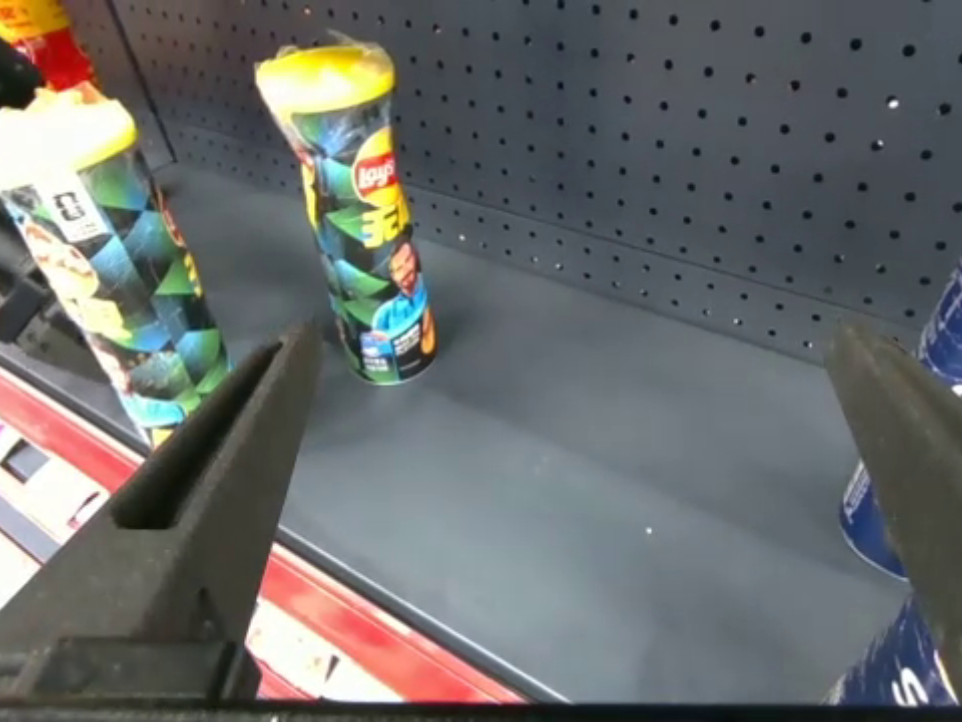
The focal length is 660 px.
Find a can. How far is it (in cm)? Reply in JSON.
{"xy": [325, 87], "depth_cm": 31.7}
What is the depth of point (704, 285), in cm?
47.0
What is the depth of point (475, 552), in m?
0.354
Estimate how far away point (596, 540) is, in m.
0.357
